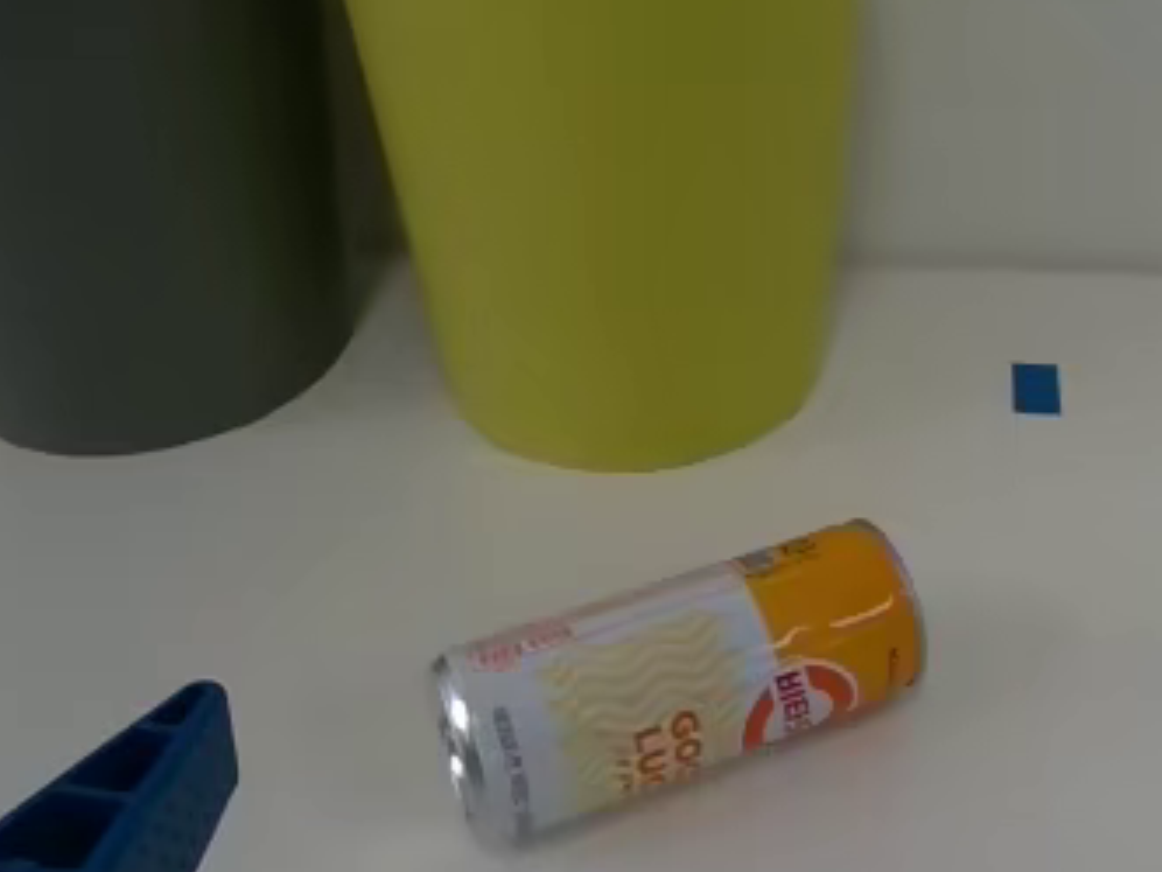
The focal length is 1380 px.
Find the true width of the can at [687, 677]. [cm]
About 5.3 cm
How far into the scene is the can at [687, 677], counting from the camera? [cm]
About 36.7 cm
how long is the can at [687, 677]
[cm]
About 13.4 cm
